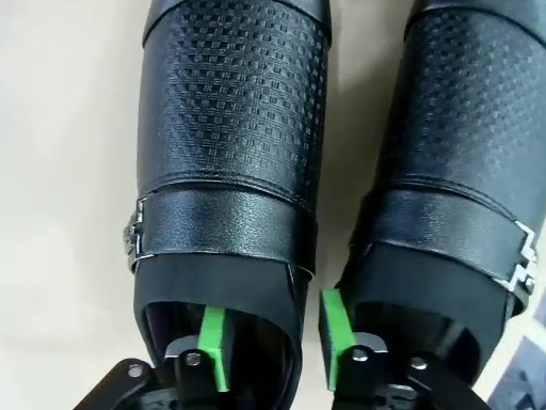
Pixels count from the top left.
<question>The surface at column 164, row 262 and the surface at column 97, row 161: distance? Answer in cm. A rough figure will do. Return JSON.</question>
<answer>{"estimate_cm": 11}</answer>
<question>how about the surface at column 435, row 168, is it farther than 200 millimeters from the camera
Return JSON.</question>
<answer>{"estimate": false}</answer>
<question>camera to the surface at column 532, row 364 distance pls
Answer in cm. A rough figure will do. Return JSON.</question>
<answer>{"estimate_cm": 139}</answer>
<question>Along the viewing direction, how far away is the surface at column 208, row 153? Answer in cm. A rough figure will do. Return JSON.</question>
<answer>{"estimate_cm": 13}</answer>
